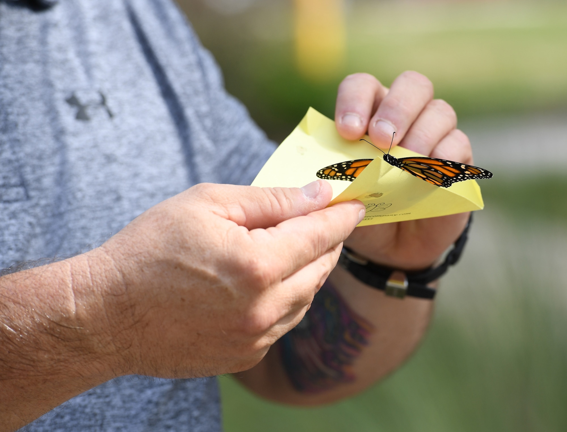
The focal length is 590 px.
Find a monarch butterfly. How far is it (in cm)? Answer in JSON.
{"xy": [411, 166], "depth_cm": 29.2}
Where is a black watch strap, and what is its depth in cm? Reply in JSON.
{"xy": [398, 277], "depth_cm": 37.4}
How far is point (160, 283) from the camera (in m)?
0.25
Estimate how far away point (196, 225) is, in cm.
25.2
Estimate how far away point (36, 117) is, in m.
0.34
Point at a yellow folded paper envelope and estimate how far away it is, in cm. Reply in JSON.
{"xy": [370, 183], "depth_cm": 27.7}
